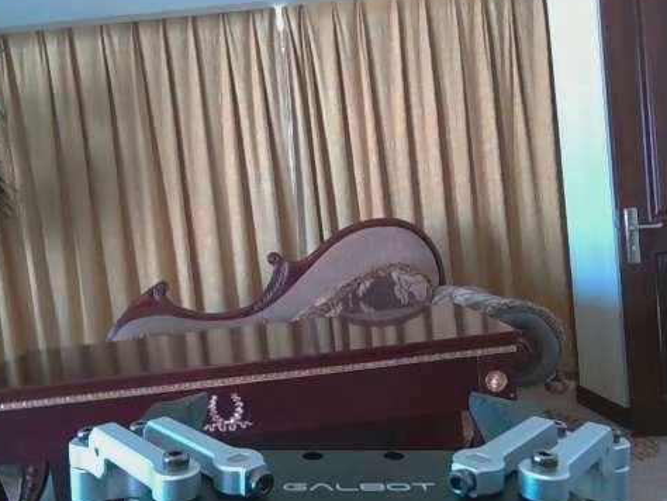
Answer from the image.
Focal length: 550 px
How much distance separates the camera from the surface at <265, 375>? Give it in m. Answer in a sentence.
Answer:
I'd estimate 1.07 metres.
In this photo, does the surface at <317, 38> lie less than 2 metres from the point the shot was taken from? Yes or no?
Answer:
No.
closer to camera: the surface at <338, 304> or the surface at <102, 225>? Answer in a sentence.
Answer:
The closer one is the surface at <338, 304>.
How far is the surface at <90, 31> from where the picture was taken? Give it in m. Answer in a sentence.
Answer:
That's 3.13 metres.
